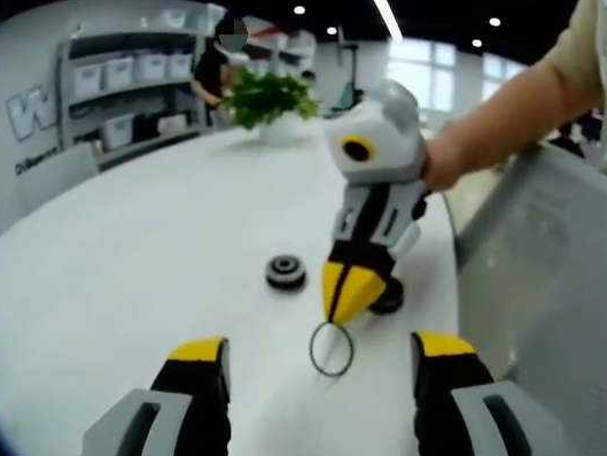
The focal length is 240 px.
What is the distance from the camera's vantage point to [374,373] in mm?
159

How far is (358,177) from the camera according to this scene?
0.213m

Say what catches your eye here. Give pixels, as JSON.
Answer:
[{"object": "ring", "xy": [312, 348]}]

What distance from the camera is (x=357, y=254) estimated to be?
19.4 cm

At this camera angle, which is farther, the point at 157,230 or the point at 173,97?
the point at 173,97

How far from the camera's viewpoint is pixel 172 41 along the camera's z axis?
66.10 inches

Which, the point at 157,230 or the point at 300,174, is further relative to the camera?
the point at 300,174

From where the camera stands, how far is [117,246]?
306 millimetres

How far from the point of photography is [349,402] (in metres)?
0.140

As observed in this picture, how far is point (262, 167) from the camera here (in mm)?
624

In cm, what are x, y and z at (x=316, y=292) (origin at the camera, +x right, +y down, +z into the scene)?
(1.2, 6.5, 24.1)

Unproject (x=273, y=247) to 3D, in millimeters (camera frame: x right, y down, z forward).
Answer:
(-38, 25, 309)

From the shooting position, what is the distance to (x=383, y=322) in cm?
20.3

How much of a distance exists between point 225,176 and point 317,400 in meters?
0.531

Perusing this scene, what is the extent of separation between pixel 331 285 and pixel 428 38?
17.789ft

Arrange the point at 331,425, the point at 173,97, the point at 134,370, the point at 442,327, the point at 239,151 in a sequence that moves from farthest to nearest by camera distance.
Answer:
1. the point at 173,97
2. the point at 239,151
3. the point at 442,327
4. the point at 134,370
5. the point at 331,425

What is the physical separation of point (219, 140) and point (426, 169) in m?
1.048

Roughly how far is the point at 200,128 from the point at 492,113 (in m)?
2.487
